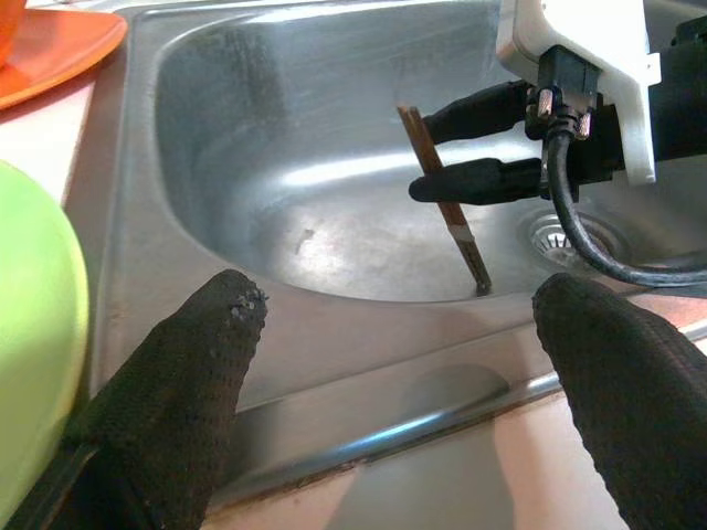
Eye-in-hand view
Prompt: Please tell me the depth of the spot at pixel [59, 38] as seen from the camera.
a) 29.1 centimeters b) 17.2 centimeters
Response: a

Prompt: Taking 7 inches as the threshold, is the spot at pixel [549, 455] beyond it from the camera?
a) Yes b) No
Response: b

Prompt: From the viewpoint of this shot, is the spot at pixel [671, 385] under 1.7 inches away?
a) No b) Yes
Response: a

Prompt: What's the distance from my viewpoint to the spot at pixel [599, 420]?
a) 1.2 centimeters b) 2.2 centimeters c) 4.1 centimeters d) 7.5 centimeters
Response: d

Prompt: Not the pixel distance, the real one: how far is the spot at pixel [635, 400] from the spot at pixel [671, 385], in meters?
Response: 0.006 meters

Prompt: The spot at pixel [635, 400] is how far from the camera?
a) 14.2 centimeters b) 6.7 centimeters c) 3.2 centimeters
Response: b

